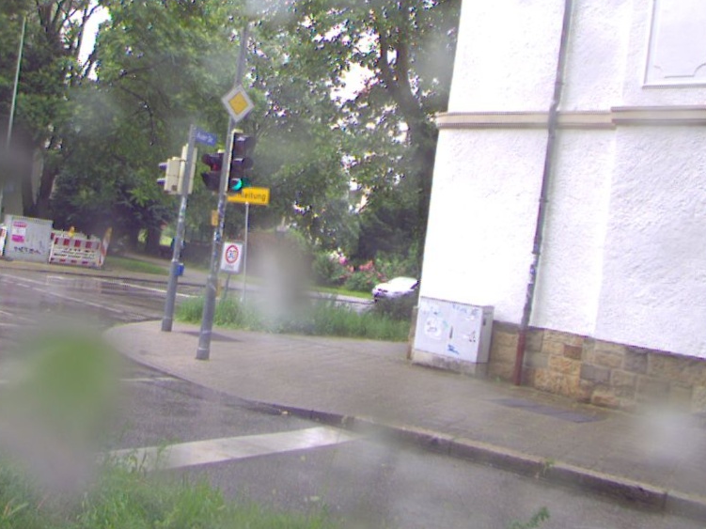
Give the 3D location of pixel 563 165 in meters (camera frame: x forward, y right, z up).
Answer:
(13.98, 2.97, 1.38)

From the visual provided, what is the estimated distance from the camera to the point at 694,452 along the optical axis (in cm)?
1045

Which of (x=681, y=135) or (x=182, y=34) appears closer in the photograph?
(x=681, y=135)

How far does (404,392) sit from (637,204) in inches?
158

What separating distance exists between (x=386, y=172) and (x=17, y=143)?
690 inches

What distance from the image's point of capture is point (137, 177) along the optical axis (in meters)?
44.1

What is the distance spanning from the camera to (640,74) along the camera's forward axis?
513 inches

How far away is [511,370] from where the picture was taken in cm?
1417

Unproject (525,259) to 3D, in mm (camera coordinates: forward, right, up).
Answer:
(14246, 2479, 84)

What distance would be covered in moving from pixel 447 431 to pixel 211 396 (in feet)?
8.37

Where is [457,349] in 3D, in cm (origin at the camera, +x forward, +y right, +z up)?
(1432, 150, -121)

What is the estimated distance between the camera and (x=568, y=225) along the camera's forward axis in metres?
13.9

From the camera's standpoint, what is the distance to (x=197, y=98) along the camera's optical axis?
123ft

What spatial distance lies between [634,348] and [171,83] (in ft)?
97.2

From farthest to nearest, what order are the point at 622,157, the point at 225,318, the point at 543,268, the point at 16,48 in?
the point at 16,48 > the point at 225,318 > the point at 543,268 > the point at 622,157

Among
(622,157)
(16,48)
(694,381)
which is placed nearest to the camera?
(694,381)

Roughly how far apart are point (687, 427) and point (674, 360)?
31.6 inches

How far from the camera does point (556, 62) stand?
46.5ft

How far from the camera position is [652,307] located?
12758mm

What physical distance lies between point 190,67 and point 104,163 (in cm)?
853

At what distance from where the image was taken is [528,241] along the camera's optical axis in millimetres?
14223

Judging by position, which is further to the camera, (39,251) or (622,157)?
(39,251)

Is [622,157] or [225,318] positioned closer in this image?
[622,157]
